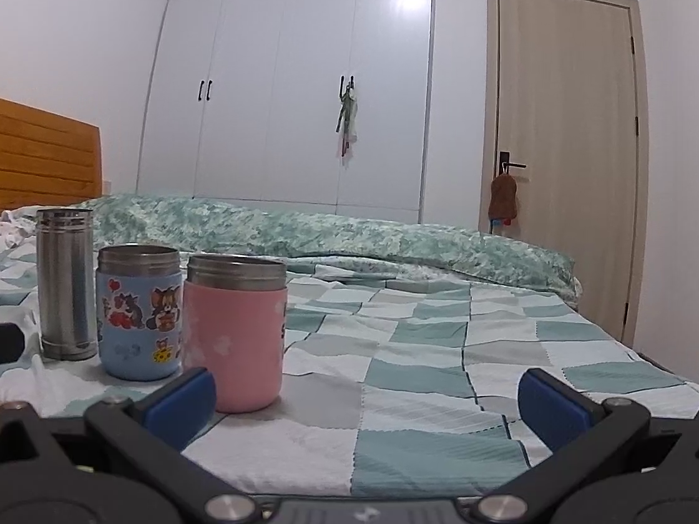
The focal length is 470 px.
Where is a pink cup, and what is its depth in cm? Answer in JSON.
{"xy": [235, 333], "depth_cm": 31.7}
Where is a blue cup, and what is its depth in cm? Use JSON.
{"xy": [138, 314], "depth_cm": 35.3}
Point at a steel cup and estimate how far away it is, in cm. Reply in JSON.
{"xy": [65, 283], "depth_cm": 37.7}
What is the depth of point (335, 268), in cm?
113.3
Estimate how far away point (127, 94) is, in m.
2.401
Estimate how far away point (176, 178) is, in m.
2.577
